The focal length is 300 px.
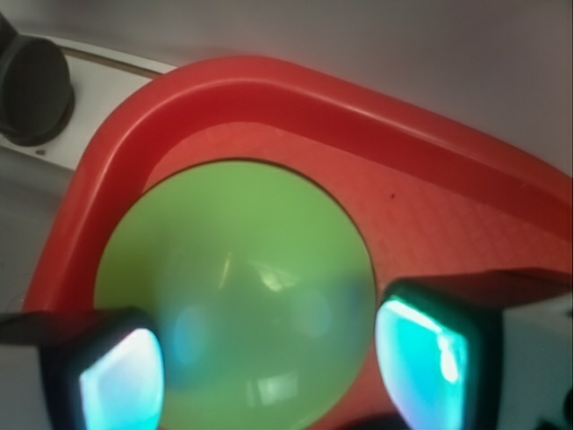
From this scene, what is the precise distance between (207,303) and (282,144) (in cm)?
6.7

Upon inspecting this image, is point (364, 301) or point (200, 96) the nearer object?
point (364, 301)

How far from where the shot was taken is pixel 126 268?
0.071 metres

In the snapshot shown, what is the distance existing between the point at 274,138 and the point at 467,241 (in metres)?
0.084

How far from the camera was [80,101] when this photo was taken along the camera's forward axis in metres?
0.117

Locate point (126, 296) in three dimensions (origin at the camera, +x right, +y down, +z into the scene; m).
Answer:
(-0.036, 0.019, 0.070)

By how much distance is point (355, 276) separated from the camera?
73mm

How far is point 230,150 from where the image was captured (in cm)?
11.1

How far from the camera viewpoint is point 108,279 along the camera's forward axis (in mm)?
71

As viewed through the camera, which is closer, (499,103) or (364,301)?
(364,301)

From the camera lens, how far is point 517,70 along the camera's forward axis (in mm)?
113

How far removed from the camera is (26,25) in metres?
0.120

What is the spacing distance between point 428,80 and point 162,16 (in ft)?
0.342

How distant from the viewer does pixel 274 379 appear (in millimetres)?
69

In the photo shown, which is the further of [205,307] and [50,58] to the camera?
[50,58]

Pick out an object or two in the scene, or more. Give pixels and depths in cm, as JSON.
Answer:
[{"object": "green button", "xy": [240, 277], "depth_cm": 7.1}]

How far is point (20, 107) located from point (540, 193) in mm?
187

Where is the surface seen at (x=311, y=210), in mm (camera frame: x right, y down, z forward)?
(10, -2, 75)
